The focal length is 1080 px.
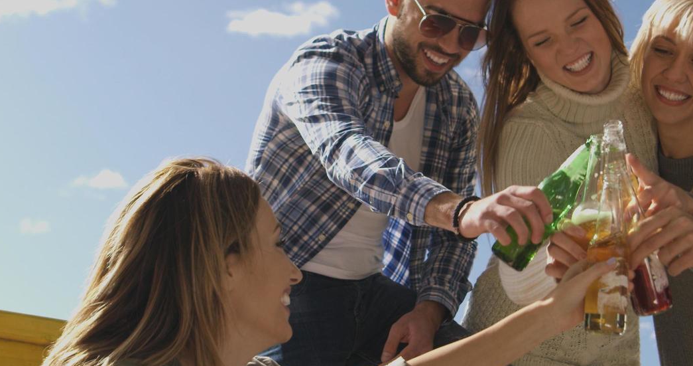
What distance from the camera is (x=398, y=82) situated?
10.4ft

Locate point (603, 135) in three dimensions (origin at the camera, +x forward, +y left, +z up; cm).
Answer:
(234, -57, 10)

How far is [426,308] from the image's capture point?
9.77 feet

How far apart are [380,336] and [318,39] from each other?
89 centimetres

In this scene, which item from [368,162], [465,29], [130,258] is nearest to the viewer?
[130,258]

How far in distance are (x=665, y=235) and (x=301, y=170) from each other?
47.6 inches

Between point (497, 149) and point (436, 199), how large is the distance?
1.62 feet

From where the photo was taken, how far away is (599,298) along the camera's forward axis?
2270mm

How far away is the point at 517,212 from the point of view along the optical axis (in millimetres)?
2153

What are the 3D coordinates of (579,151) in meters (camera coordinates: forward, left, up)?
(2.38, -0.52, 0.07)

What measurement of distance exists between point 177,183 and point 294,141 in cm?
105

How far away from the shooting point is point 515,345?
2290mm

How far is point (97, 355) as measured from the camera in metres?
1.98

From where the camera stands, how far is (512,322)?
230 cm

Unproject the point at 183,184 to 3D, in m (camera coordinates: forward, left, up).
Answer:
(2.08, 0.31, 0.00)

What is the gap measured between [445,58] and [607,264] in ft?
3.53

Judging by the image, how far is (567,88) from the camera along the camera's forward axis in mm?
2819

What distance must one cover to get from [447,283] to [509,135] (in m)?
0.50

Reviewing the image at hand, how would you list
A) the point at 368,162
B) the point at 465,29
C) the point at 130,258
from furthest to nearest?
1. the point at 465,29
2. the point at 368,162
3. the point at 130,258

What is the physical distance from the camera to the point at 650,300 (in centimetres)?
221

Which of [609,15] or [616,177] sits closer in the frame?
[616,177]

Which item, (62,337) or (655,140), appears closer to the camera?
(62,337)
